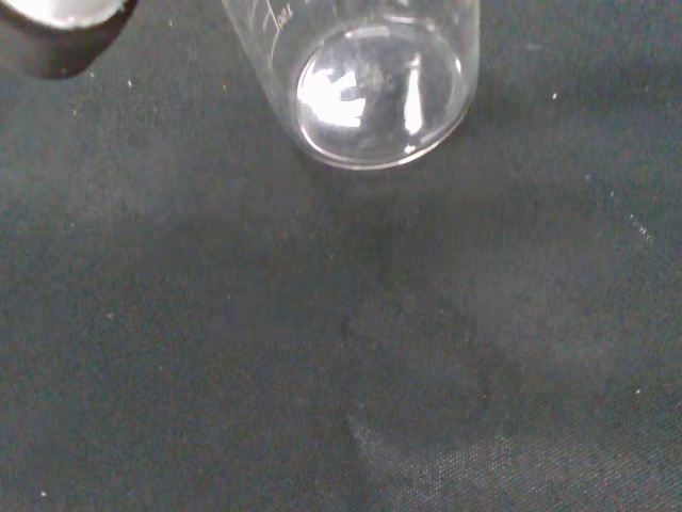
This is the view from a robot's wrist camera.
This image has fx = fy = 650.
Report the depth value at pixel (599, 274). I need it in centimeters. Roughly 16.5 centimeters.
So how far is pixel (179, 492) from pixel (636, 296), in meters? Roughly 0.122 meters.
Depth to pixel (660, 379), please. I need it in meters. Roughly 0.153 meters.
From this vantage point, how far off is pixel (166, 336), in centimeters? Roughly 17.8 centimeters.
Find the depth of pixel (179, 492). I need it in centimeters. Roughly 16.1 centimeters.
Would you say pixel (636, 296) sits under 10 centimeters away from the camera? No.
